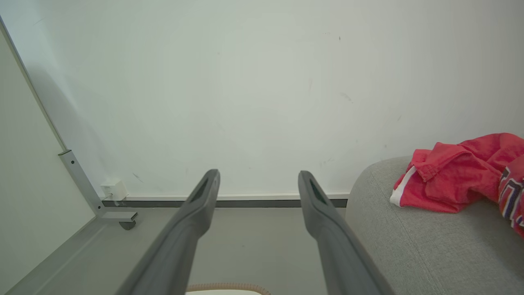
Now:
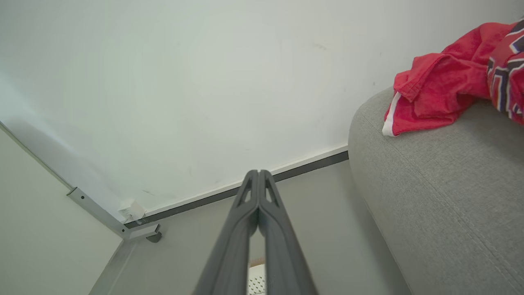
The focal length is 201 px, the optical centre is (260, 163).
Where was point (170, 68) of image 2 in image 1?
[204, 71]
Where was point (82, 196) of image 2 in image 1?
[73, 161]
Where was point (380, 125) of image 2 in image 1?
[388, 190]
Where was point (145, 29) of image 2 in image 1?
[195, 29]
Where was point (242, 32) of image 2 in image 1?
[282, 63]
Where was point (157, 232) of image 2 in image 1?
[132, 220]
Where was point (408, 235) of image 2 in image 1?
out of view
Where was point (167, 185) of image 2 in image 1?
[159, 177]
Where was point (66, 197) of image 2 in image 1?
[57, 157]
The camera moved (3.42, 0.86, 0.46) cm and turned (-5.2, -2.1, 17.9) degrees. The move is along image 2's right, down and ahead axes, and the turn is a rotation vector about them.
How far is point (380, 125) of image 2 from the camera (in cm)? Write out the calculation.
In image 1: (388, 190)
Lens distortion: small
Without the rotation = (388, 190) rotated by (5.2, 2.1, -17.9) degrees = (398, 130)
Parallax in x = 398 − 380 = 18 px
Pixels from centre = 398 − 260 = 138 px
Depth = (focal length × move right − pixels from centre × move ahead) ÷ parallax = (201 × 3.42 − 138 × 0.46) ÷ 18 = (687.42 − 63.48) ÷ 18 = 623.94 ÷ 18 = 34.7 cm
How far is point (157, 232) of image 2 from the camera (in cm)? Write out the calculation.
In image 1: (132, 220)
Lens distortion: small
Without the rotation = (132, 220) rotated by (5.2, 2.1, -17.9) degrees = (165, 233)
Parallax in x = 165 − 157 = 8 px, too small to triangulate
Depth by eye ≈ 85.1 cm
